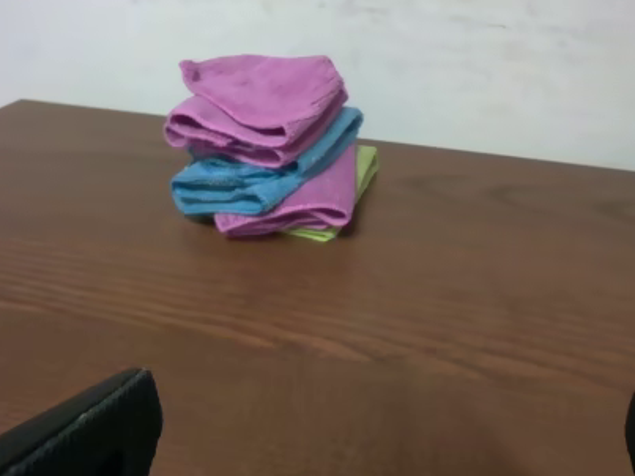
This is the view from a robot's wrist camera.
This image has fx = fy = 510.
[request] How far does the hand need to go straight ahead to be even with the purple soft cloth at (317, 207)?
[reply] approximately 29.9 centimeters
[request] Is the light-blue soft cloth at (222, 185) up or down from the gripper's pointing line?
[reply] down
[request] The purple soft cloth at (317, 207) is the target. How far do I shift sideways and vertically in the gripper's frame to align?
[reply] 5.7 centimeters left / 10.1 centimeters down
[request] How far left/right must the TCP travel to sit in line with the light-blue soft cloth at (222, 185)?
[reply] 13.2 centimeters left
